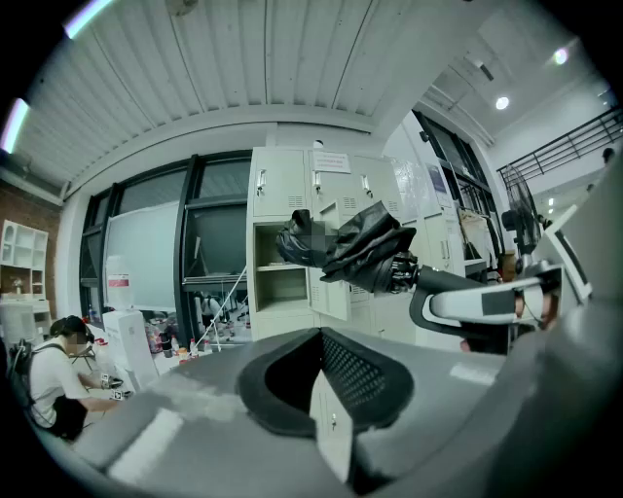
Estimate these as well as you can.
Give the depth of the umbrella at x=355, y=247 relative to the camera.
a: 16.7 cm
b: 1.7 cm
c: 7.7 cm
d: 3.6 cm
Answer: a
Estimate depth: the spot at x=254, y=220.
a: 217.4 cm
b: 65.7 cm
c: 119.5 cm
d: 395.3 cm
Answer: b
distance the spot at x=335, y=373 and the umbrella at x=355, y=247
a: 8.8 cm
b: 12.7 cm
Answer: b
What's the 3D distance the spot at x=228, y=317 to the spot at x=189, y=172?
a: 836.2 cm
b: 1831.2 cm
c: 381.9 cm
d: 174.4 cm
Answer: d
